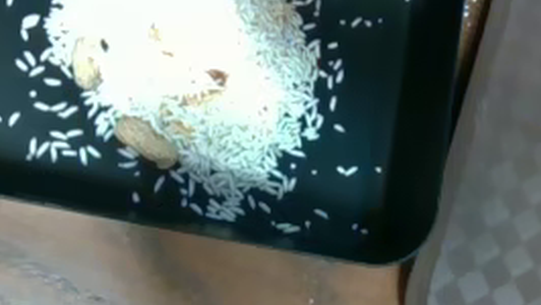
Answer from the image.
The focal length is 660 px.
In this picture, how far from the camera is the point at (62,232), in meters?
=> 0.269m
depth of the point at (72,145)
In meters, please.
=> 0.270m
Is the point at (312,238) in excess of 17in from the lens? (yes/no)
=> No
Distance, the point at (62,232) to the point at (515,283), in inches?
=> 7.7in
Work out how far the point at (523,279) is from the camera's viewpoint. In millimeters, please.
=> 293mm
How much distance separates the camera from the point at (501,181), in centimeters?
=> 29.9cm
